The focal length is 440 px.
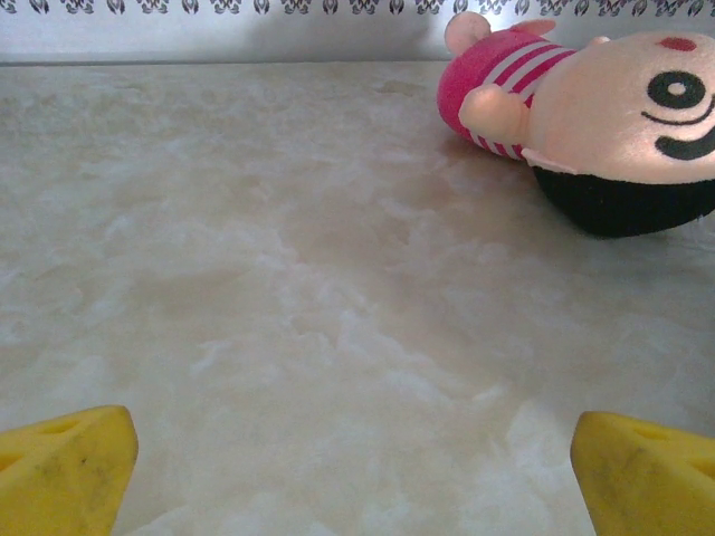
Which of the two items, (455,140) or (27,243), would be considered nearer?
(27,243)

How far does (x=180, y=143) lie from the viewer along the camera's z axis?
29.7 cm

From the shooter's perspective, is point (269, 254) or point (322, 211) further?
point (322, 211)

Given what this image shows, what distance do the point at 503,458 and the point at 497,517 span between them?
2.1 centimetres

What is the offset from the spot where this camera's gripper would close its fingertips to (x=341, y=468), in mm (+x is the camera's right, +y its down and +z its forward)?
(-6, 37, 63)

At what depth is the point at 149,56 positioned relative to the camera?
39.4 centimetres

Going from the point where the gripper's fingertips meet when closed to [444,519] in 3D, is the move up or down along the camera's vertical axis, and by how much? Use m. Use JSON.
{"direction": "down", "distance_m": 0.050}

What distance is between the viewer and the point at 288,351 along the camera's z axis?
0.619ft

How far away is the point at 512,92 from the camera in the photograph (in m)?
0.248

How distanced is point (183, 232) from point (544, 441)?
0.199 m

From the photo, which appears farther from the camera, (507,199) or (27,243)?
(507,199)

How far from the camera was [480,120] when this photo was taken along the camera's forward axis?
0.797 feet

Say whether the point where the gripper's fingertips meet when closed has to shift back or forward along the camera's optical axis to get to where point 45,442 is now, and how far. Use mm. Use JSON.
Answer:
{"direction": "back", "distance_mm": 20}

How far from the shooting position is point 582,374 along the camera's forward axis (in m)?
0.186

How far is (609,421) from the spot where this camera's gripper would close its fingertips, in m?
0.049

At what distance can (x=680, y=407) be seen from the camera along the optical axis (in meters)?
0.178

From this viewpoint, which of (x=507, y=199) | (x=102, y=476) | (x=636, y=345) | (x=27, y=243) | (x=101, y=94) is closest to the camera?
(x=102, y=476)

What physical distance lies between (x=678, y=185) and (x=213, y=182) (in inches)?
9.60

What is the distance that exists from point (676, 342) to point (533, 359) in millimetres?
71

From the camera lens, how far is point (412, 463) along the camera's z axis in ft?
0.520

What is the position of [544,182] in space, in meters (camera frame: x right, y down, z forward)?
(0.106, -0.047, 0.241)

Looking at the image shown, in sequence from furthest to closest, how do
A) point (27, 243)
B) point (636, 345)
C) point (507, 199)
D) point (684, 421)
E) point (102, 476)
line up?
1. point (507, 199)
2. point (27, 243)
3. point (636, 345)
4. point (684, 421)
5. point (102, 476)

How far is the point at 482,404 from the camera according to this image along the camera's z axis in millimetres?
175

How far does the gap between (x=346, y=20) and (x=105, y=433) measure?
0.407 meters

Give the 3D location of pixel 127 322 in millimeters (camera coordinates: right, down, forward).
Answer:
(-101, 24, 195)

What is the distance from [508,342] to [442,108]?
0.556 feet

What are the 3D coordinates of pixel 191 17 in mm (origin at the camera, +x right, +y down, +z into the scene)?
(-140, -218, 377)
